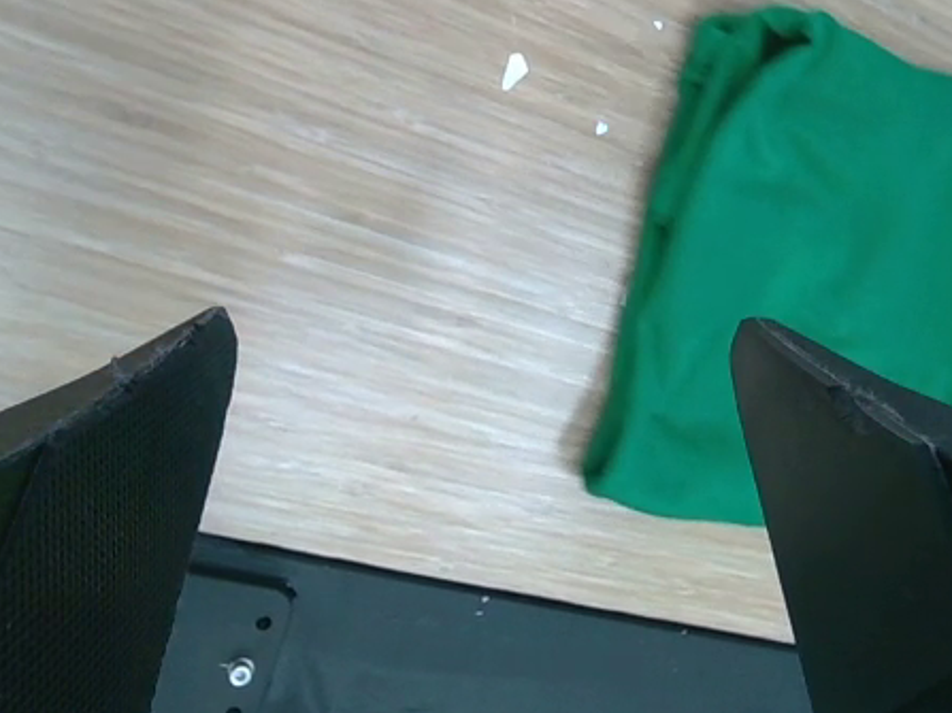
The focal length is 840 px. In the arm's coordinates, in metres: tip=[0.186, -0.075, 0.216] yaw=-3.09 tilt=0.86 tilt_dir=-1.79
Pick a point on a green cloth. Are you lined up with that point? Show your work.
Green cloth: at (887, 207)
Going straight down, the gripper lands at: (348, 253)
Offset right in the picture ≈ 0.253 m
Offset up in the picture ≈ 0.018 m
Picture right, in the arm's axes = (cos(yaw), sin(yaw)) = (cos(-3.09), sin(-3.09)) = (-0.999, -0.052)
Picture up, in the arm's axes = (-sin(yaw), cos(yaw)) = (0.052, -0.999)
Move = offset right · picture right + offset up · picture up = 0.253 · (-0.999, -0.052) + 0.018 · (0.052, -0.999) = (-0.252, -0.031) m
Target = tip + move = (0.186, -0.075) + (-0.252, -0.031) = (-0.066, -0.106) m
Distance to move = √((-0.252)² + (-0.031)²) = 0.254 m
Lined up (within 0.02 m)? 0.254 ≥ 0.02, so no
